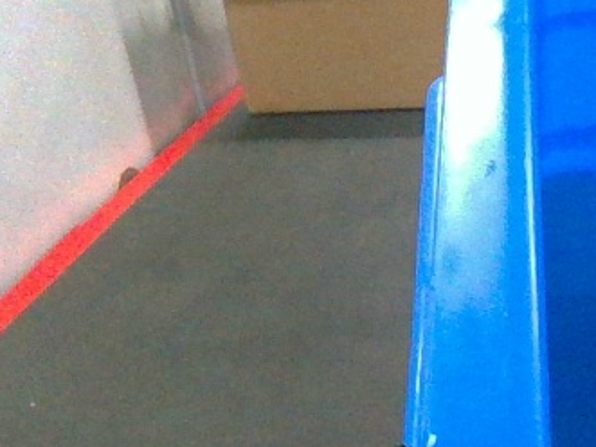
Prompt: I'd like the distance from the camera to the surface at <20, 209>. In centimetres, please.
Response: 86

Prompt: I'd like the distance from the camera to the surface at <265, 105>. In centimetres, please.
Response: 121

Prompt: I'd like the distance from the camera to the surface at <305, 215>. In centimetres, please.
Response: 85

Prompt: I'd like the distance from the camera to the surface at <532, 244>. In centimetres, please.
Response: 11

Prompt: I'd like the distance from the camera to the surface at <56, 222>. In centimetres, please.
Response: 91

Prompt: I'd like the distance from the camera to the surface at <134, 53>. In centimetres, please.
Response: 111

